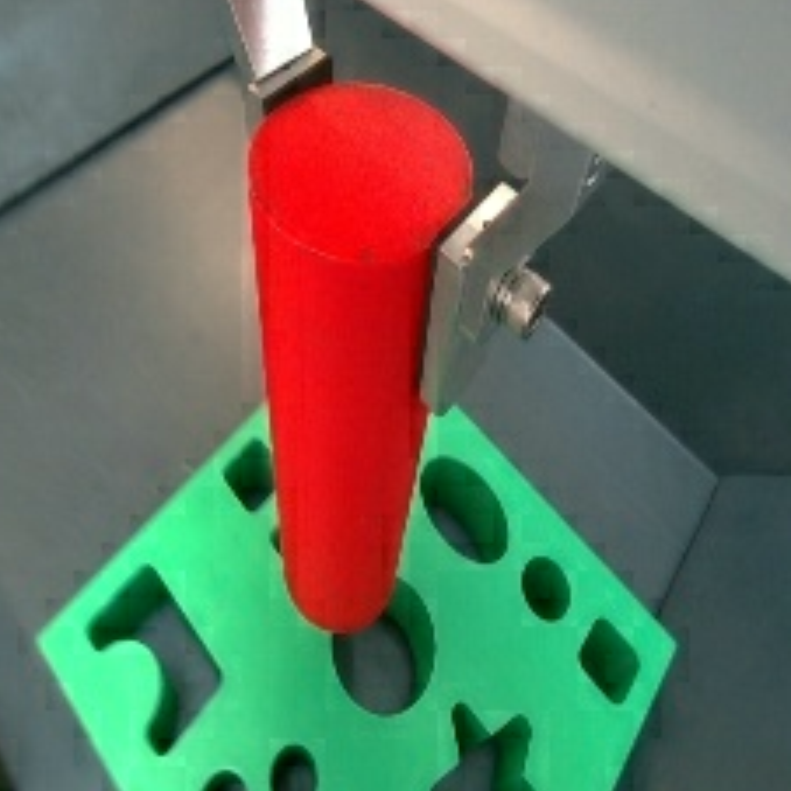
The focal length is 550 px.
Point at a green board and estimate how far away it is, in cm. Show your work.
Pixel: (526, 649)
Edges: (47, 629), (659, 629)
Size in pixels = 659 - 47 = 612 px
True size ≈ 31.2 cm
Depth = focal length * true size / size in pixels = 550 * 31.2 / 612 = 28.0 cm
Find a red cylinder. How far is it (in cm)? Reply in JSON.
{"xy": [351, 187], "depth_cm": 12.3}
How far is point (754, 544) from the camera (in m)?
0.332
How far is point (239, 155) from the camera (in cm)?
47.5
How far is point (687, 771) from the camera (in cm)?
27.1
